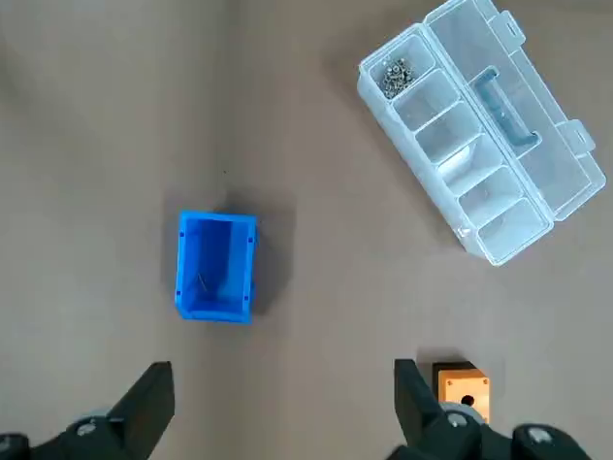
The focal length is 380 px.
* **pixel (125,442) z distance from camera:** 10.5 cm
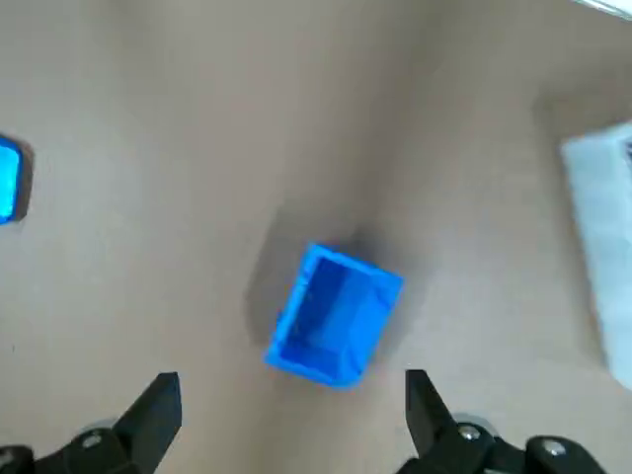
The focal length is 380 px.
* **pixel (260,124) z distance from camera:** 47.8 cm
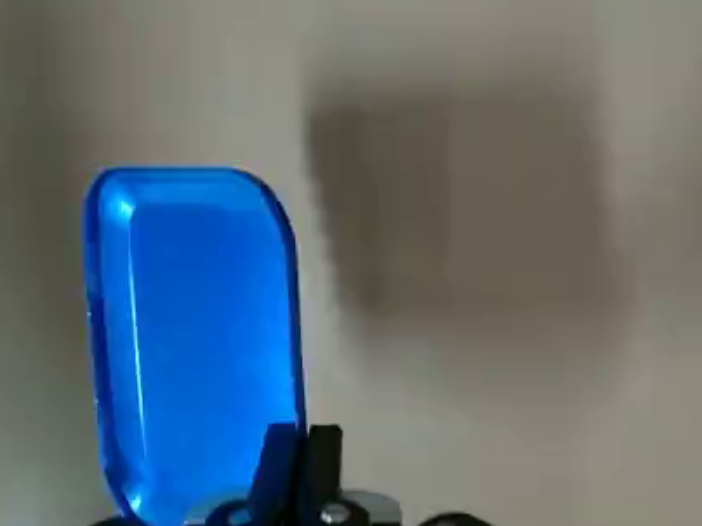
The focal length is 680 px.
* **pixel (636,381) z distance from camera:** 18.8 cm
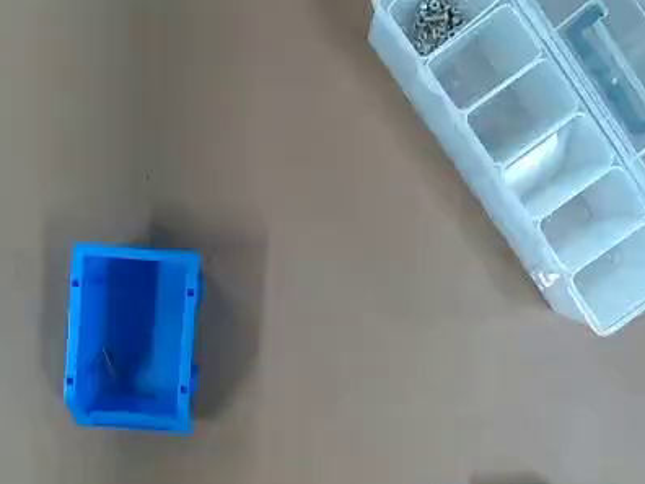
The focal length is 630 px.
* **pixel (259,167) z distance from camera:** 63.2 cm
